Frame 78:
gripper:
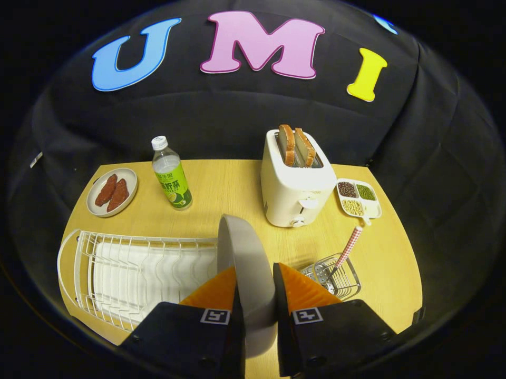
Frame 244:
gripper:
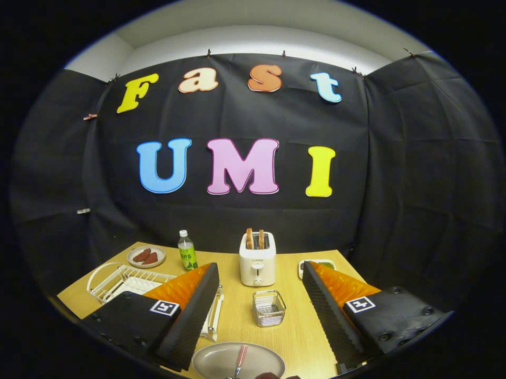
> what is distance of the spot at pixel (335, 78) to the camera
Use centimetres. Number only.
79.5
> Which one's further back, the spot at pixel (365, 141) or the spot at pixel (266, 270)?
spot at pixel (365, 141)
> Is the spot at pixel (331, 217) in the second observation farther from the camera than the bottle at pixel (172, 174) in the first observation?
Yes.
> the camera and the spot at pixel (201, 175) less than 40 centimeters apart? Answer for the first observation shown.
No.
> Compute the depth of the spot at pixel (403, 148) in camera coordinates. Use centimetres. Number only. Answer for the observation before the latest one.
60.3
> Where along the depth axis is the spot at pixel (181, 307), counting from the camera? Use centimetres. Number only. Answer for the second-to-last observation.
6.3
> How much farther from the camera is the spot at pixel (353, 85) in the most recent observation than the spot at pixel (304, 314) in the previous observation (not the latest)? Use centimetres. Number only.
74.8
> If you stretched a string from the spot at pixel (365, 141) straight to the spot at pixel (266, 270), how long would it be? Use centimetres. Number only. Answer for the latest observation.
98.4
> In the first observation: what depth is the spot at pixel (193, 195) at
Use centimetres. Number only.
44.1
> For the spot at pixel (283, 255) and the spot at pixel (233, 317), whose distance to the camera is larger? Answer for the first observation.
spot at pixel (283, 255)
